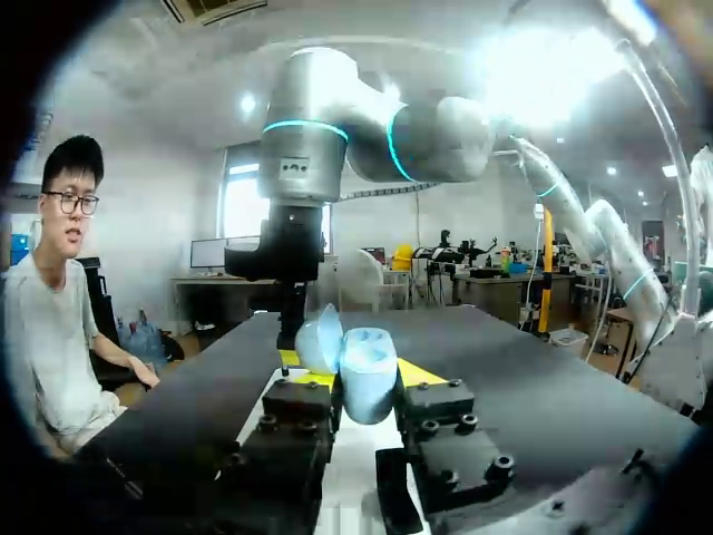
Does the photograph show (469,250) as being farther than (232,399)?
Yes

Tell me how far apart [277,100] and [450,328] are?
53.1cm

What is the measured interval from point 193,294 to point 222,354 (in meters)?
2.81

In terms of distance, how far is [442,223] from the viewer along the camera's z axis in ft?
8.98

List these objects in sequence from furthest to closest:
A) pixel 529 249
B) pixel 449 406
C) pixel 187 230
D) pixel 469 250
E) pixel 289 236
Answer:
pixel 529 249
pixel 187 230
pixel 469 250
pixel 289 236
pixel 449 406

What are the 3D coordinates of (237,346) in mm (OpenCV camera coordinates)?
(-260, 148, 406)

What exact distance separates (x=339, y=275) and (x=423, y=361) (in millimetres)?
1141

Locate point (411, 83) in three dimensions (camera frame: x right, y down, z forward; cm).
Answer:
(44.7, -189.6, 174.9)

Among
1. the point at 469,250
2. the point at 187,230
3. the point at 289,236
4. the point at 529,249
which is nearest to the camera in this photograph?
the point at 289,236

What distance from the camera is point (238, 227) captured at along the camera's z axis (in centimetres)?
272.7

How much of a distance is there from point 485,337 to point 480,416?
0.864ft

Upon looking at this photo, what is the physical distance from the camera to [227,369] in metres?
0.30

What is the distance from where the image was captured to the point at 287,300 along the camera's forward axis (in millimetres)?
225

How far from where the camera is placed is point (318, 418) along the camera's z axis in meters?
0.07

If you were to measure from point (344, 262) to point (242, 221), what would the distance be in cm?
209.8

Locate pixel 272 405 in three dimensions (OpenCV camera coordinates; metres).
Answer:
(-0.035, 0.049, 0.072)

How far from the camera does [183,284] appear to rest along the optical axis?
216.8 cm

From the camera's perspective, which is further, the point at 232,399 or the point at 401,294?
the point at 401,294

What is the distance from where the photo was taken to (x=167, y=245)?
1882 millimetres

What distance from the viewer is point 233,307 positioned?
2.57 meters

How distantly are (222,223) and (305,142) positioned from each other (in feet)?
10.28

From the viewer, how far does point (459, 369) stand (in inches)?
12.31

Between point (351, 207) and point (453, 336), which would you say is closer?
point (453, 336)
